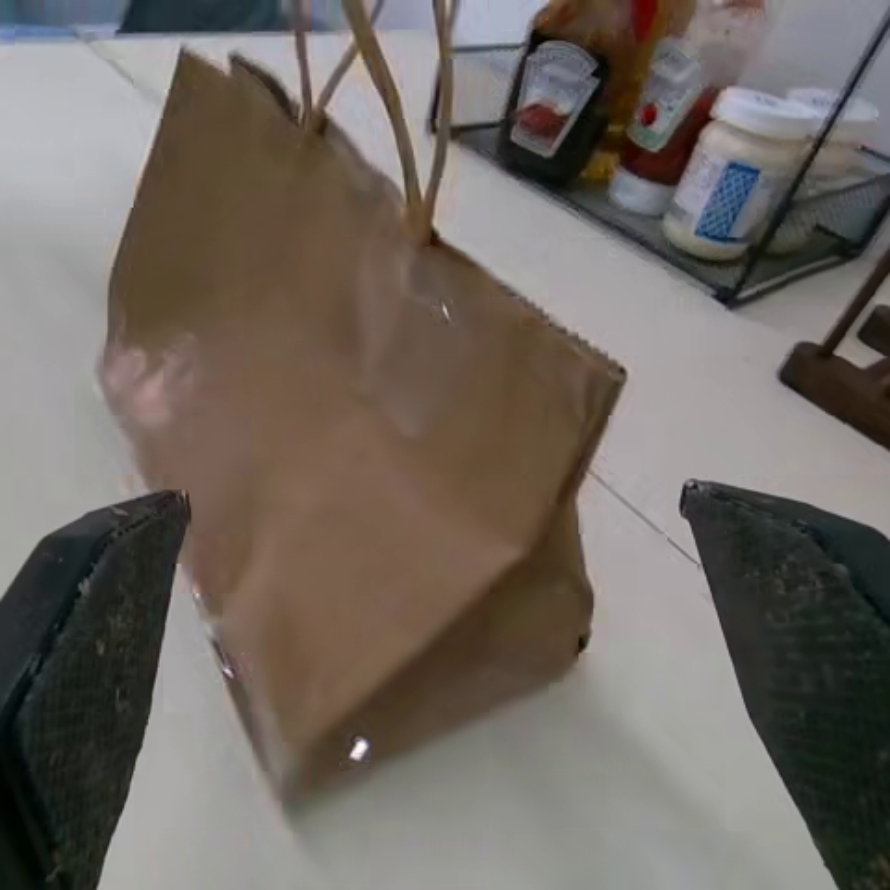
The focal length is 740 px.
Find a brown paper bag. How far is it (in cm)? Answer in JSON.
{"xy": [377, 427], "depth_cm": 19.7}
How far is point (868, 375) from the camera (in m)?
0.399
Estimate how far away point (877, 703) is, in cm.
6.5
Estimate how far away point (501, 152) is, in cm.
58.3
